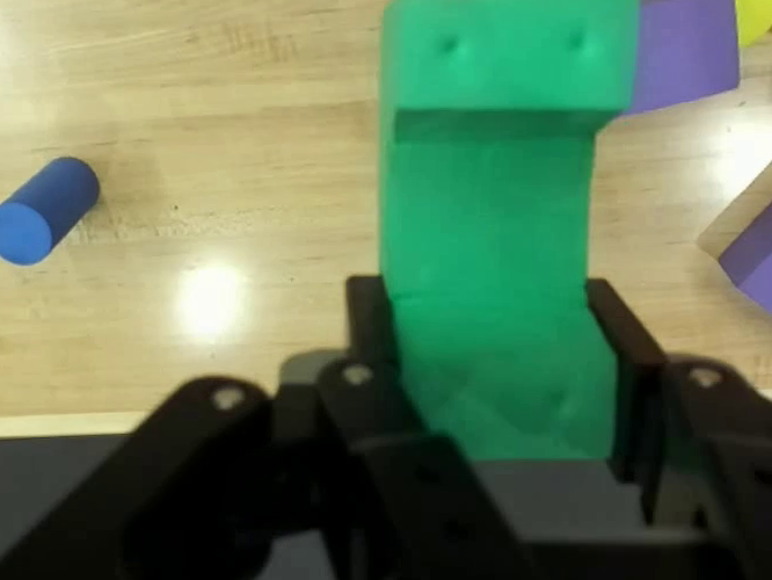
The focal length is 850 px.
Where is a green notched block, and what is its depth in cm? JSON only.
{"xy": [510, 60], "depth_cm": 13.4}
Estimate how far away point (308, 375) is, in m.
0.140
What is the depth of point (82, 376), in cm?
59.9
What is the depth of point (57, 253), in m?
0.561
